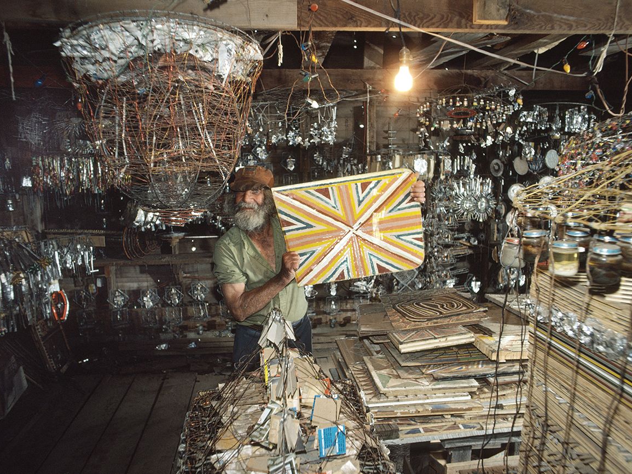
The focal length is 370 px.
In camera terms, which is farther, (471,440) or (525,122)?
(525,122)

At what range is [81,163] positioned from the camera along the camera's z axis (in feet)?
14.8

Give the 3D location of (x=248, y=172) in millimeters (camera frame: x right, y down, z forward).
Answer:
(-605, -578, 3335)

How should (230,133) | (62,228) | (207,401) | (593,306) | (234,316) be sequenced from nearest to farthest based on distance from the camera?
(593,306) < (207,401) < (230,133) < (234,316) < (62,228)

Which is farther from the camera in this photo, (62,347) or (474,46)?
(62,347)

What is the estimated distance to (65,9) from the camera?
84.9 inches

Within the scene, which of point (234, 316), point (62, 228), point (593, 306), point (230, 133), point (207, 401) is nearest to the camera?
point (593, 306)

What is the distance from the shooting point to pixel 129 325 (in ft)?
16.9

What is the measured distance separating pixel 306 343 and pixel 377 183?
1651mm

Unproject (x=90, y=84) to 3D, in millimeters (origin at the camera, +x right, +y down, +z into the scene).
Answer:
(-1172, -795, 1925)

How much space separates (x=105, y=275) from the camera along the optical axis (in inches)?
199

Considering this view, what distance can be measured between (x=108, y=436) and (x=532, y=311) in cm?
413

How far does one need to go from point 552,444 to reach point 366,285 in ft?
11.9

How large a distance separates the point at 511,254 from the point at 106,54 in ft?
6.90

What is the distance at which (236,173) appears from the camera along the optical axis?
3.41 meters

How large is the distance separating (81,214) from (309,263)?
3901 mm

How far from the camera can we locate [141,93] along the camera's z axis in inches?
74.3

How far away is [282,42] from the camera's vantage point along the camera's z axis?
4610 millimetres

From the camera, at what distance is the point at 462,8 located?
101 inches

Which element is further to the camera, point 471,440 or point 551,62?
point 551,62

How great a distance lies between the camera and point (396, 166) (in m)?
4.84

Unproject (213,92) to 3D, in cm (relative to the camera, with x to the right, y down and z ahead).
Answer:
(-53, -74, 191)

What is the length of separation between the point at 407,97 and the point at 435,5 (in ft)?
8.04
